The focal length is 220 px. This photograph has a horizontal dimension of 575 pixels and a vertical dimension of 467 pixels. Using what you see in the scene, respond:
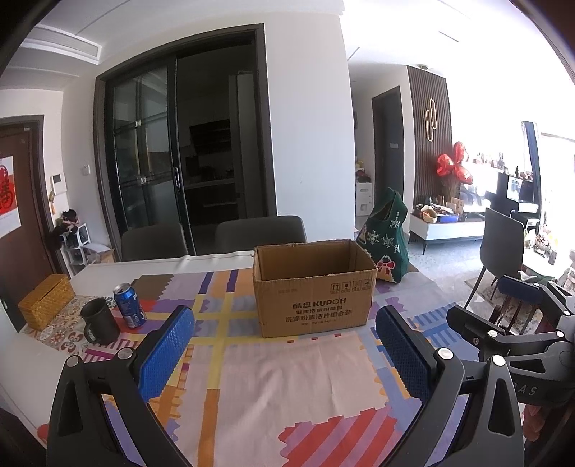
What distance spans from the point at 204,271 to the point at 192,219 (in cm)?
306.5

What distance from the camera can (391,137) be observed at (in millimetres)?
2856

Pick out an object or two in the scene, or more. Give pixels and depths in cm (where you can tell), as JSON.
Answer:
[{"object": "dark mug", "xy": [98, 321]}, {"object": "open brown cardboard box", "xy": [312, 289], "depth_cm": 38.7}, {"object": "green fabric bag", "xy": [389, 236], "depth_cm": 54.6}, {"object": "woven yellow box", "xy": [47, 301]}, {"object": "blue soda can", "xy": [129, 305], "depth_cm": 42.5}, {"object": "patchwork tablecloth", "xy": [287, 377], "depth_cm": 34.3}]

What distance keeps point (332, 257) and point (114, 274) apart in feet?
2.845

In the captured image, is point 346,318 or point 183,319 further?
point 346,318

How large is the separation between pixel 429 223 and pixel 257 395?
2465 mm

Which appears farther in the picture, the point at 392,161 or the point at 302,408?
the point at 392,161

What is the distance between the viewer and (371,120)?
10.178 ft

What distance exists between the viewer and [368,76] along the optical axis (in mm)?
2571

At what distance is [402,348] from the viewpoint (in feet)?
0.260

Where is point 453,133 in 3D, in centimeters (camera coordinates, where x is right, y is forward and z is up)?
(222.6, 200.1, 147.0)

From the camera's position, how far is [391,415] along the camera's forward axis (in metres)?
0.240

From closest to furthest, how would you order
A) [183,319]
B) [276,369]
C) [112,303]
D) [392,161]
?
1. [183,319]
2. [276,369]
3. [112,303]
4. [392,161]

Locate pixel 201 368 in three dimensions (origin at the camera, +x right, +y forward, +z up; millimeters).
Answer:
(-163, 359, -241)

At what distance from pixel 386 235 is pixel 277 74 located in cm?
136.6

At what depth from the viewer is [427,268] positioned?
1.952 metres

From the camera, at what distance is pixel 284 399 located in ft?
0.979

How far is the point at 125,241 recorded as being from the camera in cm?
89.9
